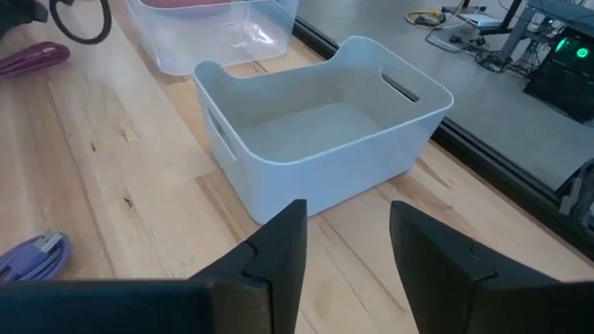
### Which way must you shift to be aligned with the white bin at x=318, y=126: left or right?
Left

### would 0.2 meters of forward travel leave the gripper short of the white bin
Yes

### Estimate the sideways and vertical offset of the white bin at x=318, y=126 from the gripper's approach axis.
Left by 0.011 meters; down by 0.038 meters

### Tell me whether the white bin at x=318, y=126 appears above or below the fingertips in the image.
Above

